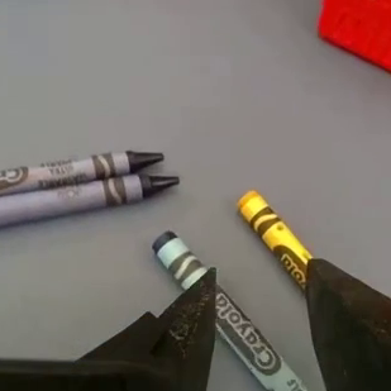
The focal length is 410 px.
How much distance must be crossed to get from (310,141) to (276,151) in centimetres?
1.7

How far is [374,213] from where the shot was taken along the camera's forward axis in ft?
0.489

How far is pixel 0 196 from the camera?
0.125 metres

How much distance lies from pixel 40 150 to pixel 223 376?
0.094 meters

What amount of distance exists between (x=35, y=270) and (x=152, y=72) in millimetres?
94

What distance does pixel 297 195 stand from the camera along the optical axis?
148mm

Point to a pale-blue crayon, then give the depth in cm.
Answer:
(235, 333), 11.2 cm

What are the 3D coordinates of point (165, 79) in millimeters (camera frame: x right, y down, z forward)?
(-12, -48, 171)

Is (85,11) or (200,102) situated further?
(85,11)

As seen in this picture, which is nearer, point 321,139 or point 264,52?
point 321,139

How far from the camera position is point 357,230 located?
14.4cm

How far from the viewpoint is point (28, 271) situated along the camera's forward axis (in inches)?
4.67

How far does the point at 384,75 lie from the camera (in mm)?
197

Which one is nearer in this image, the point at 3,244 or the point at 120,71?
the point at 3,244

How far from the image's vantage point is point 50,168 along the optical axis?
0.433 feet

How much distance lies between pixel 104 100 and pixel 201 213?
60 millimetres

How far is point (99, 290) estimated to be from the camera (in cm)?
11.8

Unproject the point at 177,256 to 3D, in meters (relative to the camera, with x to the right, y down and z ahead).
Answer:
(-0.005, 0.018, 0.122)
